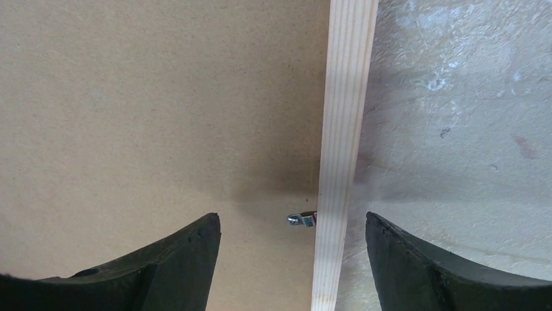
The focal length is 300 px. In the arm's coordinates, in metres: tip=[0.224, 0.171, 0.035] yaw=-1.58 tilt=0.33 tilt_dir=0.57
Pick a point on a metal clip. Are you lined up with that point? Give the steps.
Metal clip: at (306, 219)
Going straight down, the gripper lands at: (298, 200)
Error right in the picture ~ 0.004 m
Error up in the picture ~ -0.012 m
Picture right, in the arm's axes = (cos(yaw), sin(yaw)) = (cos(-1.58), sin(-1.58)) = (-0.009, -1.000)
Picture up, in the arm's axes = (-sin(yaw), cos(yaw)) = (1.000, -0.009)
Move = error right * picture right + error up * picture up = 0.004 * (-0.009, -1.000) + (-0.012) * (1.000, -0.009) = (-0.012, -0.004) m
New position = tip + move = (0.224, 0.171) + (-0.012, -0.004) = (0.212, 0.167) m
Length of the move = sqrt((-0.012)**2 + (-0.004)**2) = 0.013 m
Lined up (within 0.02 m)? 0.013 < 0.02, so yes
